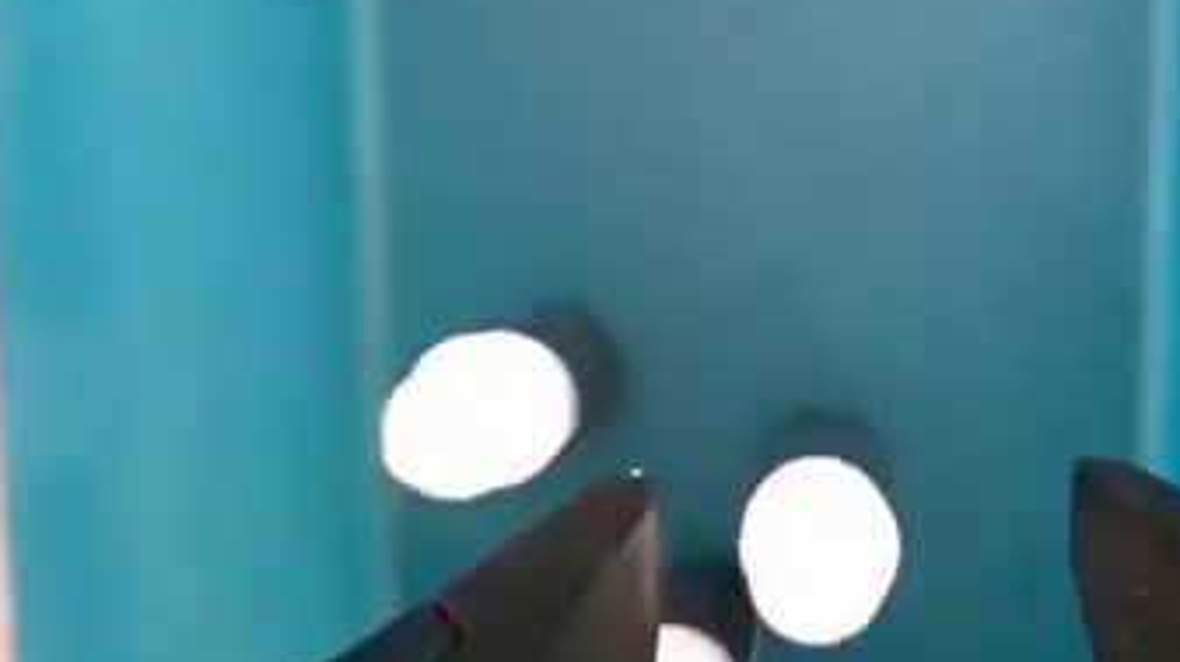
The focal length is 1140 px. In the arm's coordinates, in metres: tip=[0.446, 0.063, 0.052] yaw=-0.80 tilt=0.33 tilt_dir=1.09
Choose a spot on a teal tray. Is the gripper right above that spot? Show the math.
Teal tray: pixel (870, 22)
Going straight down, the gripper lands at: (873, 423)
Error right in the picture ≈ 0.000 m
Error up in the picture ≈ 0.054 m
Picture right, in the arm's axes = (cos(yaw), sin(yaw)) = (cos(-0.80), sin(-0.80)) = (0.697, -0.717)
Picture up, in the arm's axes = (-sin(yaw), cos(yaw)) = (0.717, 0.697)
Move = error right · picture right + error up · picture up = 0.000 · (0.697, -0.717) + 0.054 · (0.717, 0.697) = (0.039, 0.038) m
Target = tip + move = (0.446, 0.063) + (0.039, 0.038) = (0.485, 0.101) m
Distance to move = √(0.039² + 0.038²) = 0.054 m
Lined up (within 0.02 m)? 0.054 ≥ 0.02, so no
